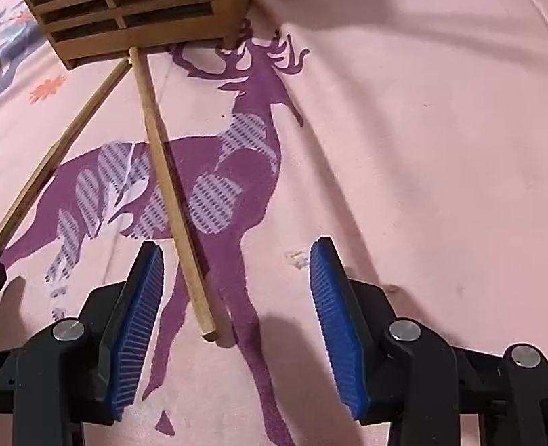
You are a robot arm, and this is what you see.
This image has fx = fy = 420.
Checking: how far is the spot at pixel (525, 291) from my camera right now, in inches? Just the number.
5.1
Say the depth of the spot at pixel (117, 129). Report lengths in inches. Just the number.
8.6
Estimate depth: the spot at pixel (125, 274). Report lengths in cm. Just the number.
17.1
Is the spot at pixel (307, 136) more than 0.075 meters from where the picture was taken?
yes
